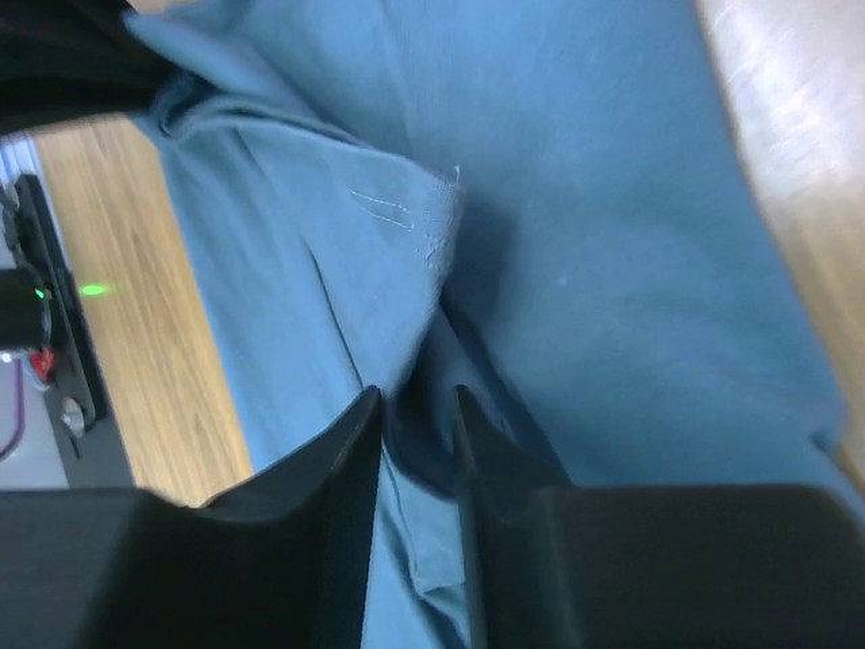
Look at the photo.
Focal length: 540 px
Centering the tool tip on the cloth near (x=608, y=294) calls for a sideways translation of 2 inches right.
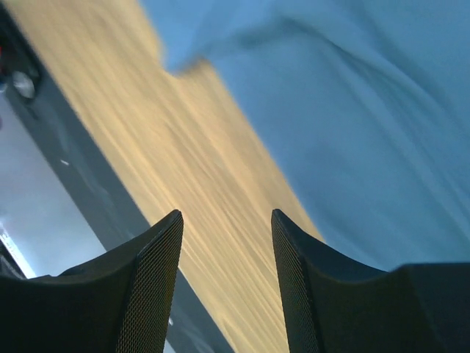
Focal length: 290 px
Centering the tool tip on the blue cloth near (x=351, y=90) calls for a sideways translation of 3 inches right.
